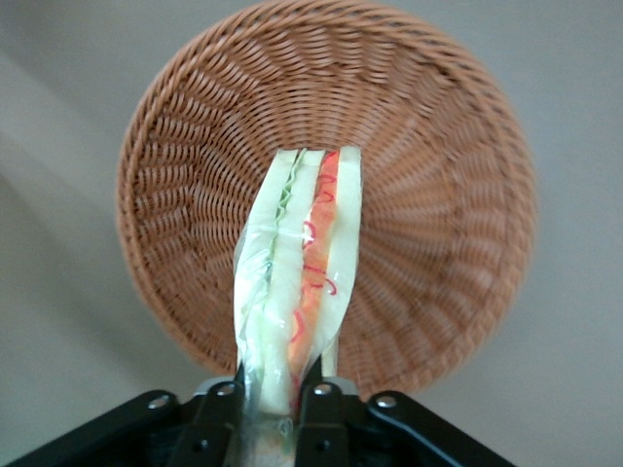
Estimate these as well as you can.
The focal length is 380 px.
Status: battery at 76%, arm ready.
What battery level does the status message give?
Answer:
76%
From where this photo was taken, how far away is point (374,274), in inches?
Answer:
12.3
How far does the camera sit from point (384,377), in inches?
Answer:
11.6
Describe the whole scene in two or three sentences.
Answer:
A black gripper holds a wrapped sandwich upright in front of the camera. Behind it is a round brown wicker basket on a plain grey surface, with soft shadows on the left.
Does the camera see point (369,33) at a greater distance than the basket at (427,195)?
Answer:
no
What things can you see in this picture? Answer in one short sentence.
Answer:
A wrapped sandwich, a round wicker basket, a black gripper and a plain grey surface.
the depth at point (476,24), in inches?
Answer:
10.4
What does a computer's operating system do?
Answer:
It manages the computer's hardware and lets other programs run.
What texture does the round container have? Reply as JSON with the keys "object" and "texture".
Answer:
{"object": "basket", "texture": "woven"}
